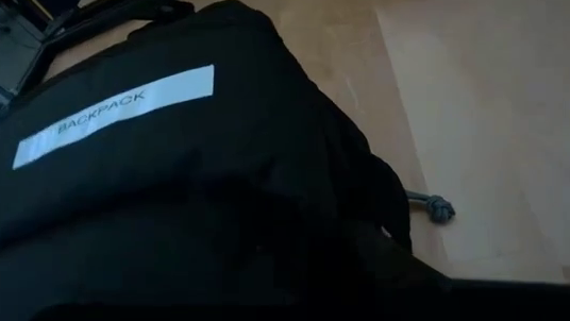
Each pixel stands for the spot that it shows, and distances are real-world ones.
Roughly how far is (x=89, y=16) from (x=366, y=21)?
1.459 ft

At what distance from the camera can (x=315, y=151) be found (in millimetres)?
95

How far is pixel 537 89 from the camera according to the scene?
0.662ft

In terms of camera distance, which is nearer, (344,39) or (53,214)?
(53,214)

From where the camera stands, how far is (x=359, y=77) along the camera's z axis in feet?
0.845

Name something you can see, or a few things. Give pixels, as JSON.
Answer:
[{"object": "white label", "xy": [115, 115]}]

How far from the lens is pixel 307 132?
0.098 meters

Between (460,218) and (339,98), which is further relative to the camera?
(339,98)

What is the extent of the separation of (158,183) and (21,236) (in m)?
0.046

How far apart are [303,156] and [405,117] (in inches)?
5.99

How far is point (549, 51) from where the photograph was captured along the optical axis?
212mm

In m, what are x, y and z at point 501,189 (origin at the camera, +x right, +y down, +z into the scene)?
(0.113, 0.015, 0.182)

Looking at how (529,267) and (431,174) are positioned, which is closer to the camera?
(529,267)

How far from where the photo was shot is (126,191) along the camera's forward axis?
9.3cm

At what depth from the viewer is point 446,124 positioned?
0.211 m

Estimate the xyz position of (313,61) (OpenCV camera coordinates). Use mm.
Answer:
(23, -83, 287)

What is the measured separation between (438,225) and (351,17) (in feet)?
0.644

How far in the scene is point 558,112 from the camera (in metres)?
0.191
